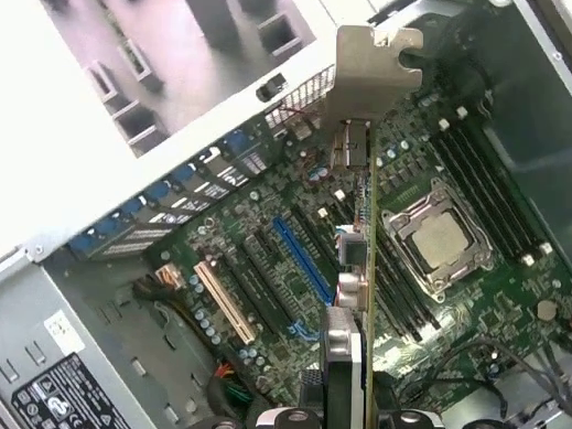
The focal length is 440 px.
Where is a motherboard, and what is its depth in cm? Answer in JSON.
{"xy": [470, 266], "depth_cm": 40.6}
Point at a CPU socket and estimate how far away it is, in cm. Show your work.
Location: (440, 243)
Opposite edges: (413, 202), (464, 276)
Apparent size = sqrt((464 - 413)^2 + (276 - 202)^2) = 90 px
Physical size ≈ 8.4 cm
Distance from the camera = focal length * physical size / apparent size = 440 * 8.4 / 90 = 41.1 cm
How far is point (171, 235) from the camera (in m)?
0.405
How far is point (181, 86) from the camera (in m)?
0.416
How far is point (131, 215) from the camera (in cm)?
29.6
